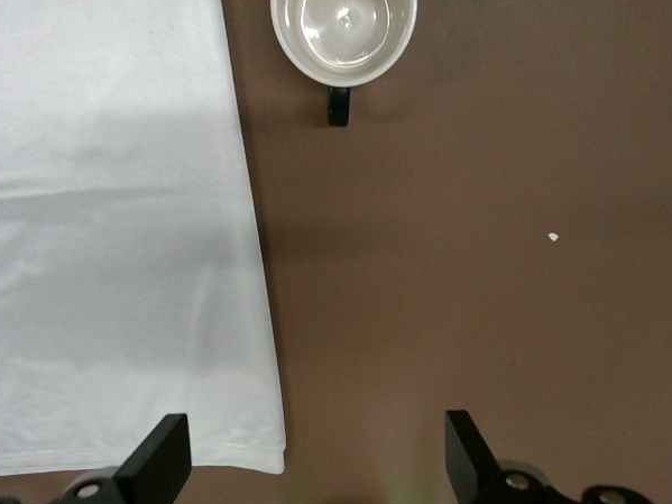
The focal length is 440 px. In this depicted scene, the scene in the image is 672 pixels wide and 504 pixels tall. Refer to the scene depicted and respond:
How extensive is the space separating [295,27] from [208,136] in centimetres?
12.3

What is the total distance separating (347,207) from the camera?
0.423m

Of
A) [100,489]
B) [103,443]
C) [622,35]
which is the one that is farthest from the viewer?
[103,443]

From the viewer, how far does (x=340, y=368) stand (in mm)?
497

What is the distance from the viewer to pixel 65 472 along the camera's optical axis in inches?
22.89

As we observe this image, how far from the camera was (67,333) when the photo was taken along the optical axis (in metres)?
0.494

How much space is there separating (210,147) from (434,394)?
366mm

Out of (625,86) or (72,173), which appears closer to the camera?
(625,86)

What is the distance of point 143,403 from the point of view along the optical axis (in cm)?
52.7

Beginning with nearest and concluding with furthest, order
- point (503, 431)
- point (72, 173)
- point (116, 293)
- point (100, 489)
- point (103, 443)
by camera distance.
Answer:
point (100, 489), point (72, 173), point (116, 293), point (503, 431), point (103, 443)

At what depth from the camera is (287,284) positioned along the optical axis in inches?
18.05

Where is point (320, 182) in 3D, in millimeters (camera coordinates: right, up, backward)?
(-15, 66, -415)

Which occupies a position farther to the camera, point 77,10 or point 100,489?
point 77,10

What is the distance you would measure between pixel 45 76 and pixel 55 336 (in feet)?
0.915

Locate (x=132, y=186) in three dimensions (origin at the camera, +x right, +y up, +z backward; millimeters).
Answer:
(-196, 63, -425)

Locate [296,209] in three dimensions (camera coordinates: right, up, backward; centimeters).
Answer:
(-3.8, 4.1, -42.7)

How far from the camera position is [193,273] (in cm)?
45.7

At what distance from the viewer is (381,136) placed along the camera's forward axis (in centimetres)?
39.6

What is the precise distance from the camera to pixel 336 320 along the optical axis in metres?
0.473

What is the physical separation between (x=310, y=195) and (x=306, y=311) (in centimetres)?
12.8

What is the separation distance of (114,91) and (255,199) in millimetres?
154

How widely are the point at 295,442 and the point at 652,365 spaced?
0.430 meters

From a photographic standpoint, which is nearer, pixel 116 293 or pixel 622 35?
pixel 622 35
